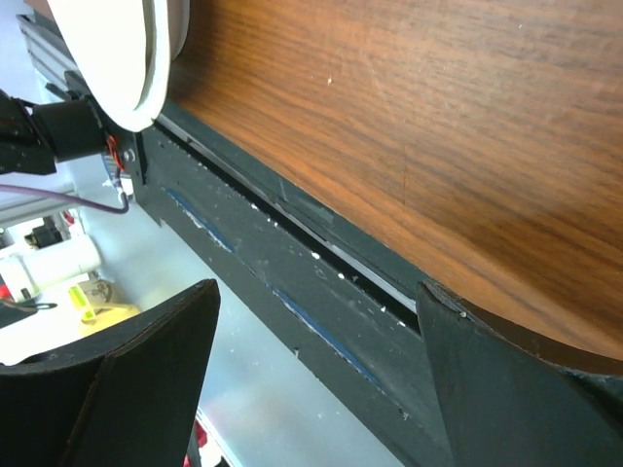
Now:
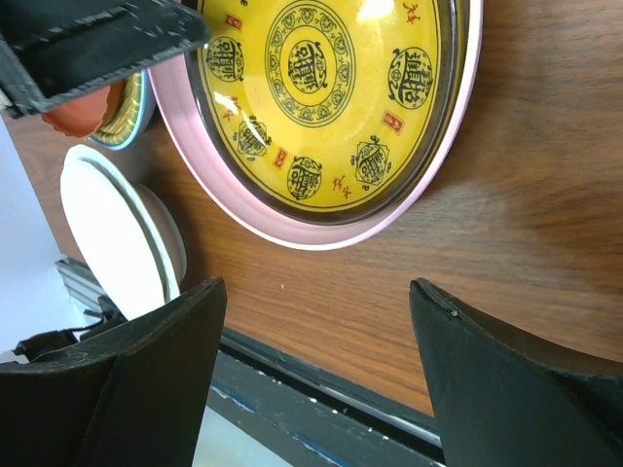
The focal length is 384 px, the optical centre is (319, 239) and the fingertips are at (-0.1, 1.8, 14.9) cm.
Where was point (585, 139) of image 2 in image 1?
out of view
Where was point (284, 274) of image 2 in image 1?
[340, 60]
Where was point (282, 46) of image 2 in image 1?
out of view
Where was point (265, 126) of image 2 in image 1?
out of view
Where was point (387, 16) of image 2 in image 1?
out of view
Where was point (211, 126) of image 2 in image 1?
out of view
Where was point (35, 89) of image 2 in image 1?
out of view
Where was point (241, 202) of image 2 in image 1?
out of view
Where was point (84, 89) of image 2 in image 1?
out of view
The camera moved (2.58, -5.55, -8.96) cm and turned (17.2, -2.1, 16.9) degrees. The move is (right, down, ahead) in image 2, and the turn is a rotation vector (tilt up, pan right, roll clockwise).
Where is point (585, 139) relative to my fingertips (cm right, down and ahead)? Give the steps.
In image 1: out of view, so can't triangulate
Estimated depth ≈ 14.0 cm
Right of the camera ≈ 9.9 cm
Down from the camera ≈ -3.7 cm
Offset = (right, down, depth) - fingertips = (9.9, -3.7, 14.0) - (-0.1, 1.8, 14.9) = (10.0, -5.5, -0.9) cm
Between the fingers? no
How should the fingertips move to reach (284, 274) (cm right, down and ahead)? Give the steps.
In image 1: (340, 60)
Lens distortion: small
With the camera's turn undone = (340, 60) rotated by (-17.2, 2.1, -16.9) degrees = (319, 184)
Disparity in y = 184 - 274 = -90 px
Pixels from centre = 184 - 239 = -55 px
Depth = (focal length × move down - pixels from centre × move ahead) / disparity = (384 × (-5.55) - (-55) × (-8.96)) / (-90) = (-2131.2 - 492.8) / (-90) = -2624 / (-90) = 29.2 cm
Right of the camera = (x - centre x) × depth / focal length = (284 - 319) × 29.2 / 384 = -2.7 cm
Down from the camera = (y - centre y) × depth / focal length = (274 - 239) × 29.2 / 384 = 2.7 cm
Offset = (right, down, depth) - fingertips = (-2.7, 2.7, 29.2) - (-0.1, 1.8, 14.9) = (-2.6, 0.9, 14.3) cm
Between the fingers? no
